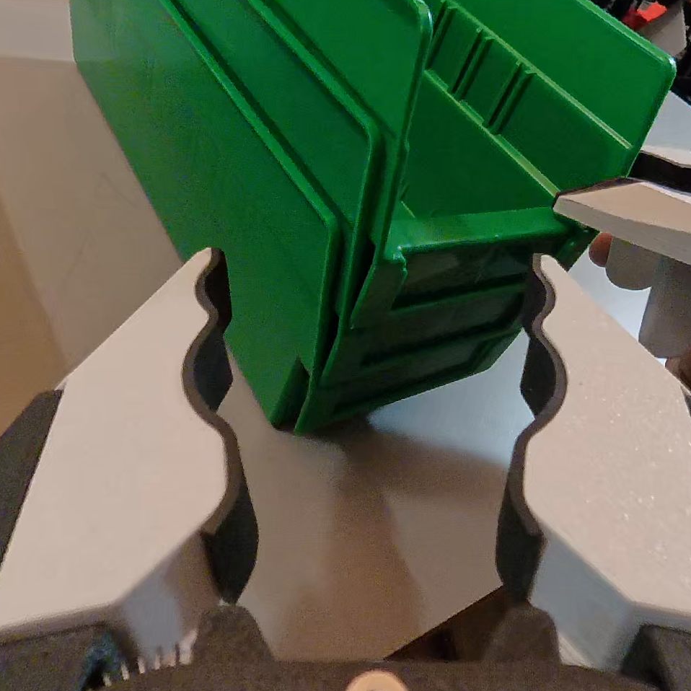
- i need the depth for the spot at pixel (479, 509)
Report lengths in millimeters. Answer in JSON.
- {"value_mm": 227}
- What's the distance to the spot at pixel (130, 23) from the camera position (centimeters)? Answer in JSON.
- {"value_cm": 23.2}
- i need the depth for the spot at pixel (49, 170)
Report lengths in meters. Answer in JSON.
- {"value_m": 0.275}
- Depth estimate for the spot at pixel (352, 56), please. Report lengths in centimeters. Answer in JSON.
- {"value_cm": 12.8}
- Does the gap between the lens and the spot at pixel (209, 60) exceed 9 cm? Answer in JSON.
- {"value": true}
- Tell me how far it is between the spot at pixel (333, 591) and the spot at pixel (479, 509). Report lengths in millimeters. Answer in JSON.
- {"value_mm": 69}
